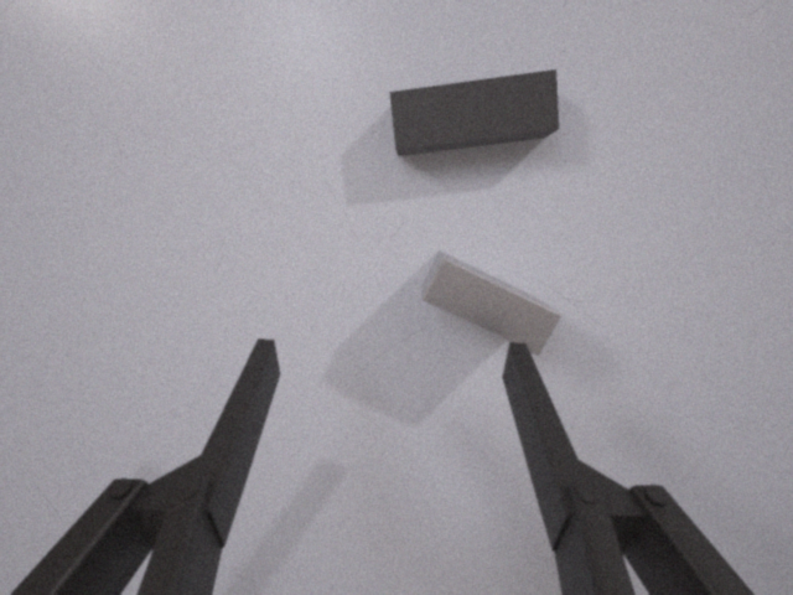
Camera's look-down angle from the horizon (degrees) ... 79 deg
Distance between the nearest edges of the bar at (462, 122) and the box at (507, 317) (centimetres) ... 4.4 cm
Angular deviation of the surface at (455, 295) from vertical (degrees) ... 90 deg
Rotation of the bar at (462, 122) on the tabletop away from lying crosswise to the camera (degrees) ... 6 deg
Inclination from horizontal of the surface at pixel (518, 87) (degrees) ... 0 deg
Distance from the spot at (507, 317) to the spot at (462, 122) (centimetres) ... 8.0 cm
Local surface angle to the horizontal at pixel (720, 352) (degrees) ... 0 deg
